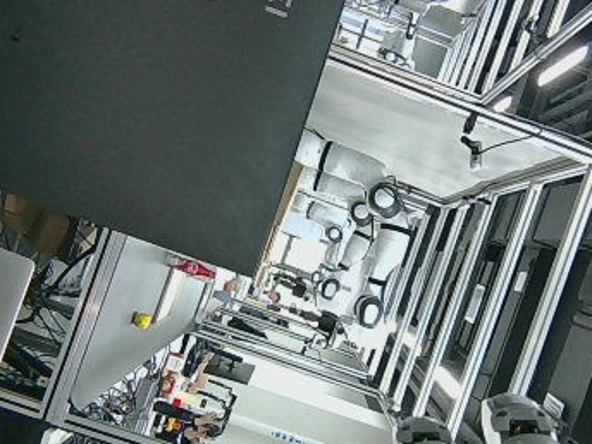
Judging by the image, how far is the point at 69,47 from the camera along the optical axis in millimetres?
675

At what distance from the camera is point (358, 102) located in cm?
244.5

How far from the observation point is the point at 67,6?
2.201 ft

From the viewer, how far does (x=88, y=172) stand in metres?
0.69

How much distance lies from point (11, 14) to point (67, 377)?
1.56 metres

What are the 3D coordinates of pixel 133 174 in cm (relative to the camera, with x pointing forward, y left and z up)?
(68.5, 13.5, 3.9)

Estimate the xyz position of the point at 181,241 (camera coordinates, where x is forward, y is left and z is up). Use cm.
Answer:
(69.0, 9.7, -1.7)

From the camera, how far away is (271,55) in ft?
2.15

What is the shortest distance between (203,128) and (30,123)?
0.485 feet

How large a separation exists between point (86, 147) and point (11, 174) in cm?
7.3

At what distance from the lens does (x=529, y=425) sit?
192 mm

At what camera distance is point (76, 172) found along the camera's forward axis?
693mm

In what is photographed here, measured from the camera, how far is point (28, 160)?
0.70 metres

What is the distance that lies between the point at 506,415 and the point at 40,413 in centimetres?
204.2

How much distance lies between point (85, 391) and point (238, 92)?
1780 millimetres

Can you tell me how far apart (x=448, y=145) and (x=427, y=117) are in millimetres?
327

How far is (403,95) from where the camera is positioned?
87.51 inches

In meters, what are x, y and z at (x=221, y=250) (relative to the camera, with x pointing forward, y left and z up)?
(0.687, 0.063, -0.025)
